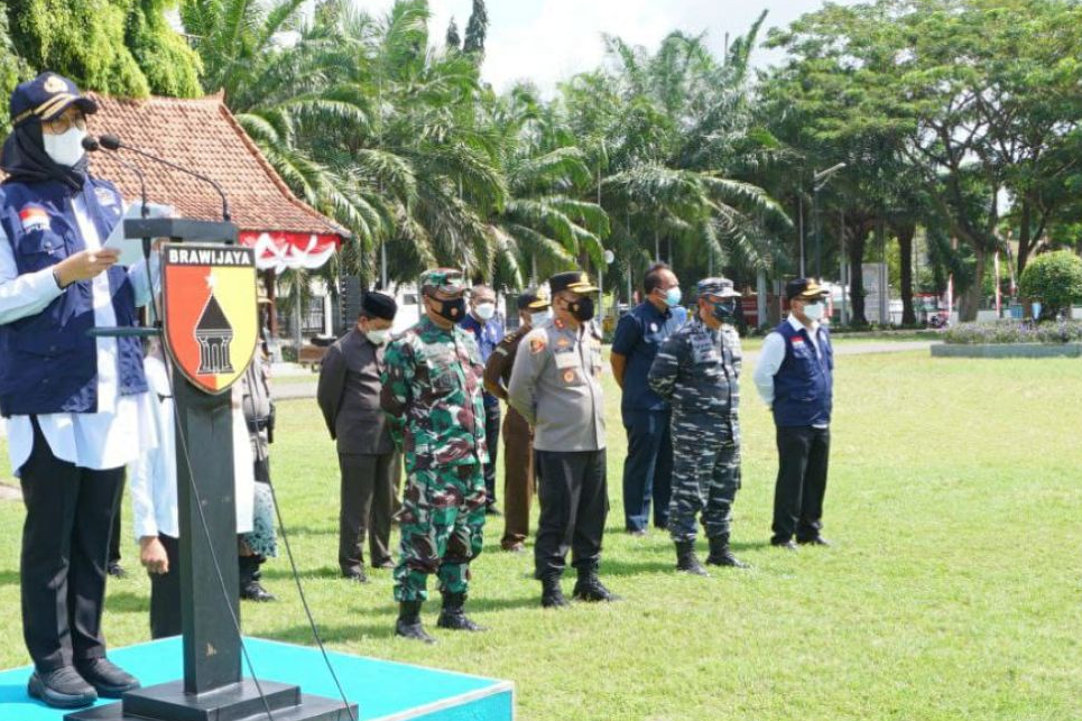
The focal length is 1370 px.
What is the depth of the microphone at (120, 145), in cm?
361.5
